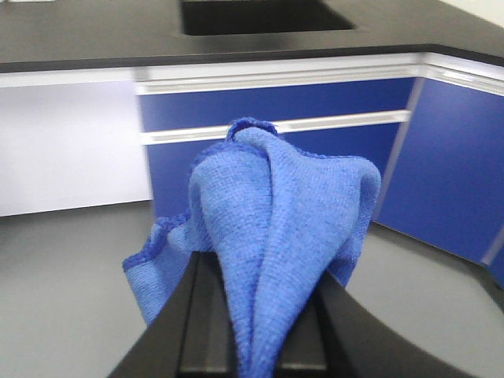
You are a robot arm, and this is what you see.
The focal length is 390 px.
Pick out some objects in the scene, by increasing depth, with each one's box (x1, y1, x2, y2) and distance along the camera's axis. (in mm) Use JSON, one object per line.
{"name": "blue kitchen cabinet", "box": [139, 78, 414, 132], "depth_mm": 1016}
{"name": "blue kitchen cabinet", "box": [285, 124, 399, 176], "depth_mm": 1228}
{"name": "blue kitchen cabinet", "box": [377, 80, 504, 261], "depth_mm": 1234}

